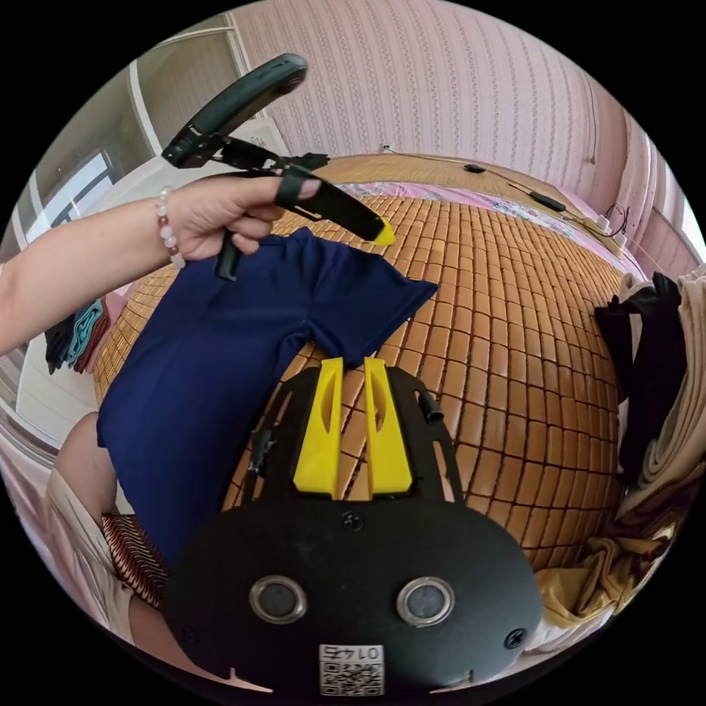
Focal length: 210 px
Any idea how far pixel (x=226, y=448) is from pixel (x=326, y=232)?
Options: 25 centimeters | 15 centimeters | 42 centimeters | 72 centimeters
42 centimeters
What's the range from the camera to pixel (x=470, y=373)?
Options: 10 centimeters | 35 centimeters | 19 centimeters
19 centimeters
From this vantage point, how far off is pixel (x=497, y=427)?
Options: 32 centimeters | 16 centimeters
16 centimeters
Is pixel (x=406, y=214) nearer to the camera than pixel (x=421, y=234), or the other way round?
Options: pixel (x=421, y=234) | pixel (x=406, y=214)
pixel (x=421, y=234)
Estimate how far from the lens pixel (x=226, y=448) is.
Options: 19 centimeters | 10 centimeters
19 centimeters
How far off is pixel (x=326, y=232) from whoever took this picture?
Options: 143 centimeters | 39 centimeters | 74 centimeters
39 centimeters
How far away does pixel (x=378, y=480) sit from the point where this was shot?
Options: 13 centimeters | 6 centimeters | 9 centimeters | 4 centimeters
6 centimeters
